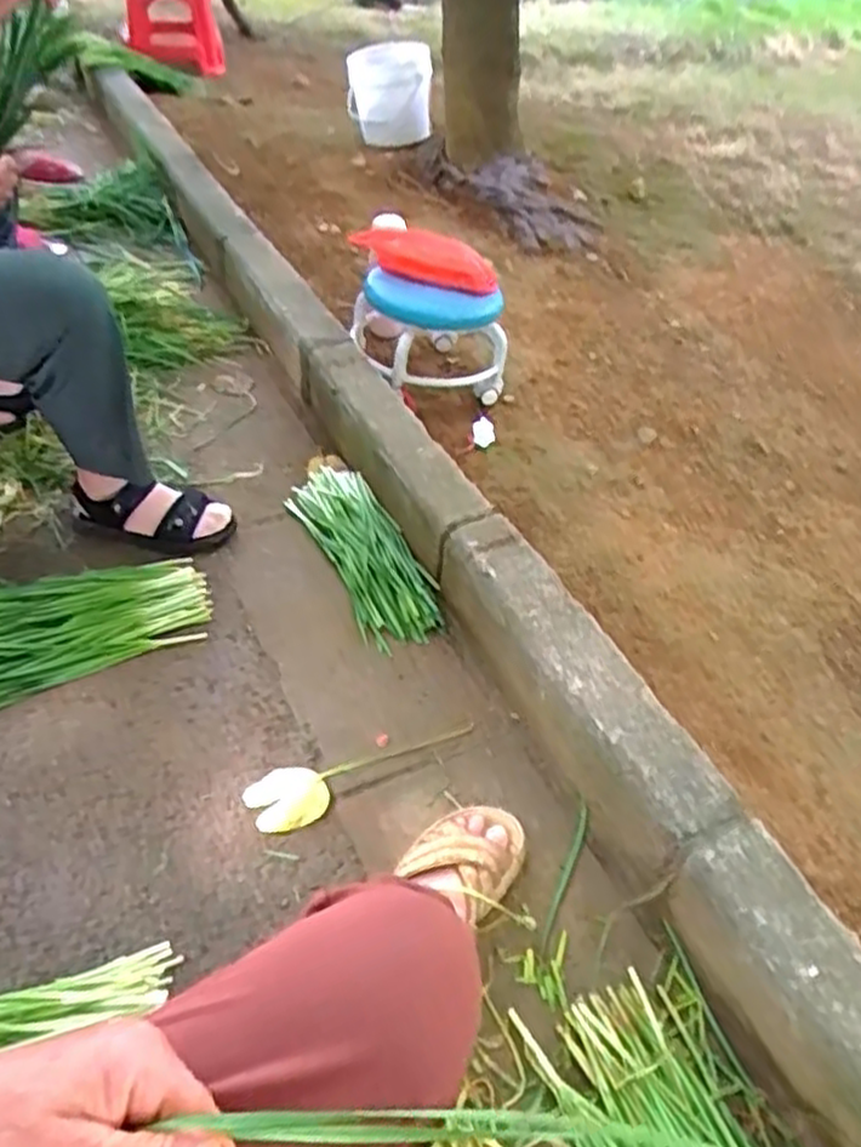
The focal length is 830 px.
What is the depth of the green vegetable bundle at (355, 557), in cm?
121.1
